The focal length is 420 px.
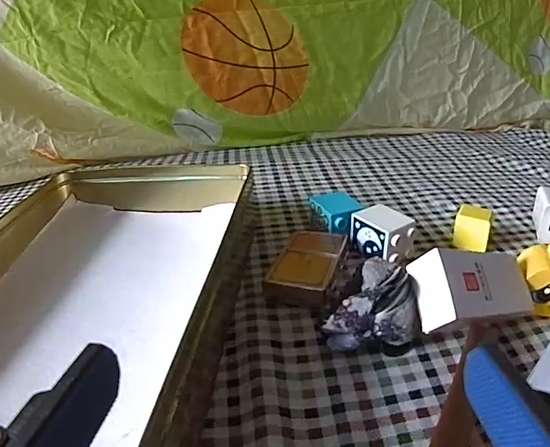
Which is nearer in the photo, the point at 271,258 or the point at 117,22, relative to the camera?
the point at 271,258

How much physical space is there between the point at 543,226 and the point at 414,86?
0.31 meters

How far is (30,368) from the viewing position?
20.7 centimetres

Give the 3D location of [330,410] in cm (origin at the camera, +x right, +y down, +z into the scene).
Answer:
(2.7, 9.3, 19.1)

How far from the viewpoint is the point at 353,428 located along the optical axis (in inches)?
7.09

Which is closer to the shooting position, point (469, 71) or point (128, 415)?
point (128, 415)

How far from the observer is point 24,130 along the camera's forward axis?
0.47 meters

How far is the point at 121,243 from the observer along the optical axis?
337 millimetres

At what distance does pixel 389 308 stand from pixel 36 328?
22.3cm

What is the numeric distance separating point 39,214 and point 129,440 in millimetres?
251

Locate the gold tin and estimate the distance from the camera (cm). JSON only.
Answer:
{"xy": [194, 328], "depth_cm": 18.0}

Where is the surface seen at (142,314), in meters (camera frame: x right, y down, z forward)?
(-0.086, 0.058, 0.256)

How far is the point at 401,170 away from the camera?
47.3 centimetres

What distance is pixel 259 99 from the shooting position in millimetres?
509

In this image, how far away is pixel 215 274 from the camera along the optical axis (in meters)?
0.22

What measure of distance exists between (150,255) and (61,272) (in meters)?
0.07

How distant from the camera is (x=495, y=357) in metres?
0.09

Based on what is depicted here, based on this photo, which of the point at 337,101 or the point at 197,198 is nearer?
the point at 197,198
